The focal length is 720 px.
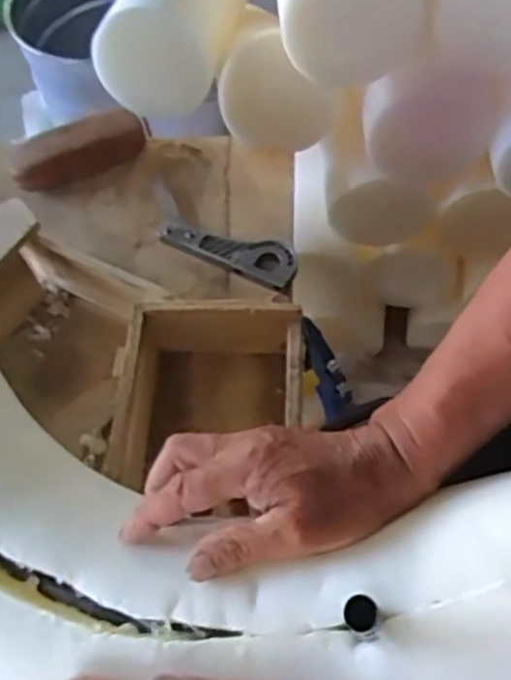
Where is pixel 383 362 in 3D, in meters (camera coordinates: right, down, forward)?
(0.188, 0.033, 1.053)

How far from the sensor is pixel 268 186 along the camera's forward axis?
787mm

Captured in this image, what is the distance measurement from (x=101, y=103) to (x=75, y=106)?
0.039 m

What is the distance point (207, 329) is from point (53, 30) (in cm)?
74.8

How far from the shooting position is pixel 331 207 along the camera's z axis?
833 millimetres

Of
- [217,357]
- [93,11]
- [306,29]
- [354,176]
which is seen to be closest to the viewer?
[306,29]

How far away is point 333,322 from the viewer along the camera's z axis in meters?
1.037

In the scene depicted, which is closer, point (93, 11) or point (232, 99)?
point (232, 99)

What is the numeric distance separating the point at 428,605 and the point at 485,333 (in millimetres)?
147

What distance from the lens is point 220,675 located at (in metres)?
0.366

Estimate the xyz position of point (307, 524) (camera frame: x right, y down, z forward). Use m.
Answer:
(0.027, 0.094, 0.371)

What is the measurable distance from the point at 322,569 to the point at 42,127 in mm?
1132

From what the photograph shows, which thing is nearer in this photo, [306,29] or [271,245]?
[306,29]

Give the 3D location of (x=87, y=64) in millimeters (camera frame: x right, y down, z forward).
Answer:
(-232, -382, 977)

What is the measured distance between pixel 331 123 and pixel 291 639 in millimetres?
587

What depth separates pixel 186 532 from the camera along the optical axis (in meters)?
0.418

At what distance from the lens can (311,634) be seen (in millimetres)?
363

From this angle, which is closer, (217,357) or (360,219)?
(217,357)

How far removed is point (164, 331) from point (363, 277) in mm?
437

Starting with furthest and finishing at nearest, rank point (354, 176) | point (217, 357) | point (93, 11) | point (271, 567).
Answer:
point (93, 11) > point (354, 176) > point (217, 357) > point (271, 567)

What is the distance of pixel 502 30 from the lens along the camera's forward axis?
657 mm

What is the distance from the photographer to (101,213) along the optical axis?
0.793m

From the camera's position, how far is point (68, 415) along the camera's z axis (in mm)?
609
